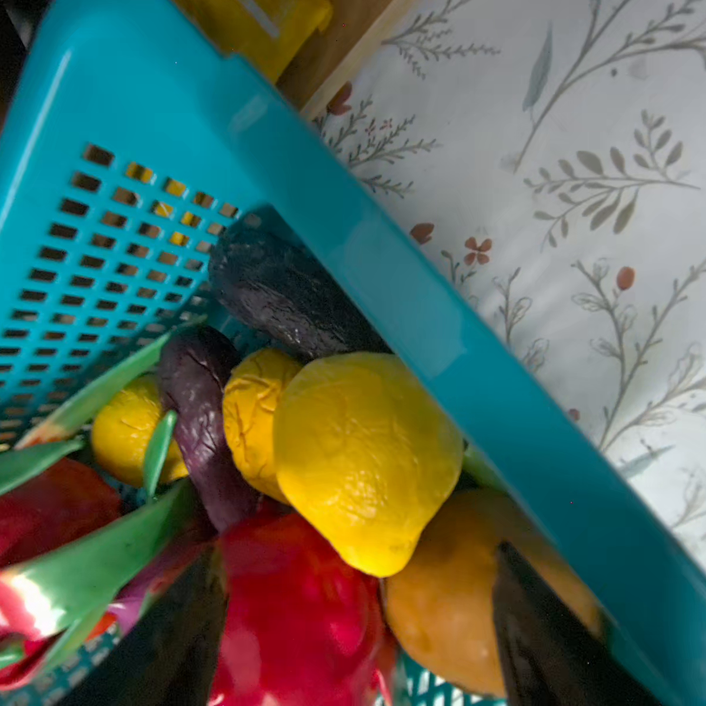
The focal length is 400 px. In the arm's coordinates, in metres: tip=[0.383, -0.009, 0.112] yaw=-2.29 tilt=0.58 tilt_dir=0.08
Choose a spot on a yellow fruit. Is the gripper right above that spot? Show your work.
Yellow fruit: pixel (269, 369)
Going straight down, the gripper lands at: (383, 532)
Offset right in the image ~ -0.060 m
Offset up in the image ~ 0.037 m
Image right, in the arm's axes = (cos(yaw), sin(yaw)) = (cos(-2.29), sin(-2.29)) = (-0.659, -0.752)
Image up, in the arm's axes = (-sin(yaw), cos(yaw)) = (0.752, -0.659)
Move = offset right * image right + offset up * image up = -0.060 * (-0.659, -0.752) + 0.037 * (0.752, -0.659) = (0.067, 0.021) m
Goal = tip + move = (0.383, -0.009) + (0.067, 0.021) = (0.450, 0.012) m
Distance to move = sqrt(0.067**2 + 0.021**2) = 0.070 m
Lined up (within 0.02 m)? 0.070 >= 0.02, so no
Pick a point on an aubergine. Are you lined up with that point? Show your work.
Aubergine: pixel (272, 285)
Going straight down, the gripper lands at: (383, 532)
Offset right in the image ~ -0.059 m
Offset up in the image ~ 0.067 m
Image right, in the arm's axes = (cos(yaw), sin(yaw)) = (cos(-2.29), sin(-2.29)) = (-0.659, -0.752)
Image up, in the arm's axes = (-sin(yaw), cos(yaw)) = (0.752, -0.659)
Move = offset right * image right + offset up * image up = -0.059 * (-0.659, -0.752) + 0.067 * (0.752, -0.659) = (0.089, 0.000) m
Goal = tip + move = (0.383, -0.009) + (0.089, 0.000) = (0.472, -0.009) m
Distance to move = sqrt(0.089**2 + 0.000**2) = 0.089 m
Lined up (within 0.02 m)? 0.089 >= 0.02, so no
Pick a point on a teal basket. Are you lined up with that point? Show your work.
Teal basket: pixel (155, 145)
Going straight down, the gripper lands at: (383, 532)
Offset right in the image ~ -0.087 m
Offset up in the image ~ 0.113 m
Image right, in the arm's axes = (cos(yaw), sin(yaw)) = (cos(-2.29), sin(-2.29)) = (-0.659, -0.752)
Image up, in the arm's axes = (-sin(yaw), cos(yaw)) = (0.752, -0.659)
Move = offset right * image right + offset up * image up = -0.087 * (-0.659, -0.752) + 0.113 * (0.752, -0.659) = (0.142, -0.009) m
Goal = tip + move = (0.383, -0.009) + (0.142, -0.009) = (0.525, -0.018) m
Distance to move = sqrt(0.142**2 + (-0.009)**2) = 0.142 m
Lined up (within 0.02 m)? 0.142 >= 0.02, so no
